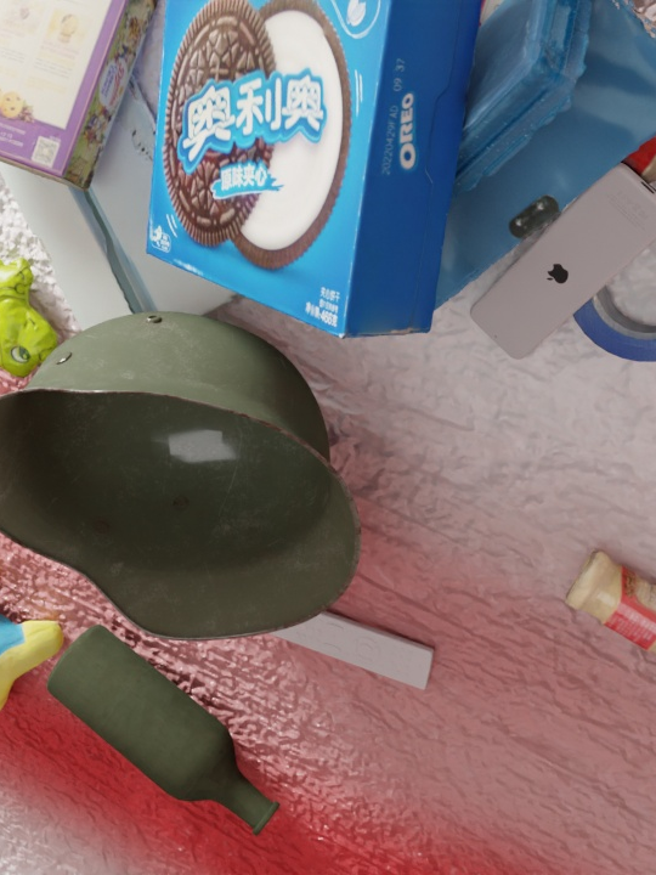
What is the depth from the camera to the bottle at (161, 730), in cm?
90.1
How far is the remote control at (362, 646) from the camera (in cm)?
82.1
